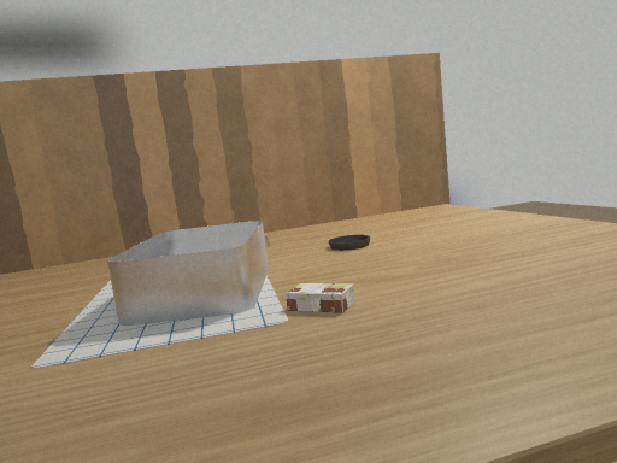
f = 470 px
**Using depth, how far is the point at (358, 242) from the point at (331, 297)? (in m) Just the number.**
0.36

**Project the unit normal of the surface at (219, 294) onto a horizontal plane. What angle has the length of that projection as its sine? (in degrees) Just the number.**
90

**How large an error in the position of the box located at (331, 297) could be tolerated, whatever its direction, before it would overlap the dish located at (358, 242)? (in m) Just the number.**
0.30

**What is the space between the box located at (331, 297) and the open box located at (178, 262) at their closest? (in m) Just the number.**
0.05

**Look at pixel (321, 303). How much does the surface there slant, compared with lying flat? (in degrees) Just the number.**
90

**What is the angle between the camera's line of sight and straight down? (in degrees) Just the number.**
81

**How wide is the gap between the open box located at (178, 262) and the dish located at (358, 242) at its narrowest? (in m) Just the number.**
0.15

